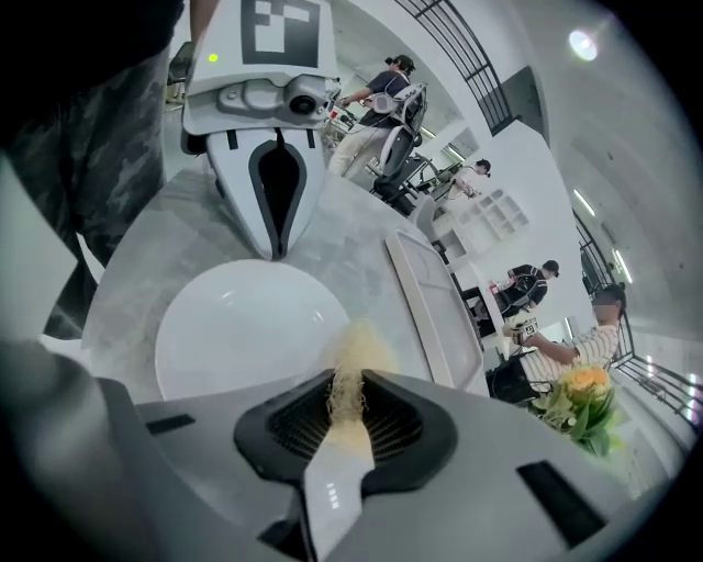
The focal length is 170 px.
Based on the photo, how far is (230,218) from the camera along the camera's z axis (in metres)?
0.14

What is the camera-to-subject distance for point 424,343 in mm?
231

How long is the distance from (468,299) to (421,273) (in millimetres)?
1187

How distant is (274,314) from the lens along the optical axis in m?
0.13

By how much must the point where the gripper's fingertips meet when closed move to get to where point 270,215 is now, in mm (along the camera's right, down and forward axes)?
(-56, -105, 11)

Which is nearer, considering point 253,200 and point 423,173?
point 253,200

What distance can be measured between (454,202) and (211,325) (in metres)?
3.82

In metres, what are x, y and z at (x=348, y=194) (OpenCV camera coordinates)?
(-0.007, -0.190, 0.335)

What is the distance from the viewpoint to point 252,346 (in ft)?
0.35

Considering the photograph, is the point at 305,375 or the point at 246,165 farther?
the point at 305,375

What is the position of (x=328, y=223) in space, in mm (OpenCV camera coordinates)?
(-34, -88, 238)

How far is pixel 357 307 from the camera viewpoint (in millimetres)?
193

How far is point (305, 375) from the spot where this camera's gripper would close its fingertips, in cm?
3.6

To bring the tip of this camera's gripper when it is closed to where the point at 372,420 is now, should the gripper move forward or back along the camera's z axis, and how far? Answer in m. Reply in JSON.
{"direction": "back", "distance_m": 0.026}

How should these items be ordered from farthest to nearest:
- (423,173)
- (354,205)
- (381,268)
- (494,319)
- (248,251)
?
(423,173)
(494,319)
(354,205)
(381,268)
(248,251)

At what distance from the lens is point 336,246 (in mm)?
223

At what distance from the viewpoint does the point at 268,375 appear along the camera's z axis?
0.10 metres

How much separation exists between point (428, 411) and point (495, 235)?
11.615 feet

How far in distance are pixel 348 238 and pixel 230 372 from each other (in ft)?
0.72

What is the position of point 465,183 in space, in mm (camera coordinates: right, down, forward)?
(2142, -1871, 2518)

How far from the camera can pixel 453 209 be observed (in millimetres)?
2868

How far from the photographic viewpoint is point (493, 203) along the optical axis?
2.36 metres

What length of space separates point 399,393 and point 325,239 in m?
0.19

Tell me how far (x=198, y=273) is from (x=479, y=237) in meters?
3.59

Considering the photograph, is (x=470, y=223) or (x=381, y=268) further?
(x=470, y=223)

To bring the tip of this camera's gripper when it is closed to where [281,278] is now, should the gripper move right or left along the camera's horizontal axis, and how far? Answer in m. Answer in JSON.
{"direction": "left", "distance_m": 0.056}

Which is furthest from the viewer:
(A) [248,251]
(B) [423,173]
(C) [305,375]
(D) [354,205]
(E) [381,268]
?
(B) [423,173]
